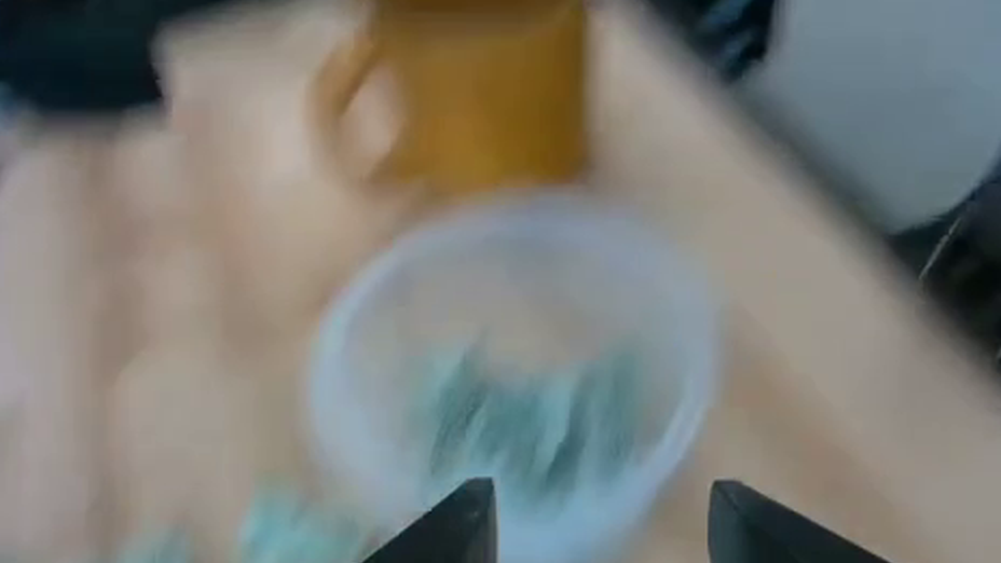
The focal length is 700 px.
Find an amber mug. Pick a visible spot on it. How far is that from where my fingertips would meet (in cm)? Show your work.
Where the fingertips would meet: at (605, 510), depth ≈ 11.0 cm
Amber mug: at (480, 55), depth ≈ 27.0 cm
Forward = object depth - fingertip depth = 27.0 - 11.0 = 16.0 cm
Right of the fingertips ≈ -3.4 cm
Down from the fingertips ≈ -14.8 cm
Straight-line distance = √(forward² + right² + down²) = √(16.0² + (-3.4)² + (-14.8)²) = 22.1 cm
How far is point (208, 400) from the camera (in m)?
0.285
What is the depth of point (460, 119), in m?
0.298
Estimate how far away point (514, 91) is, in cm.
28.7
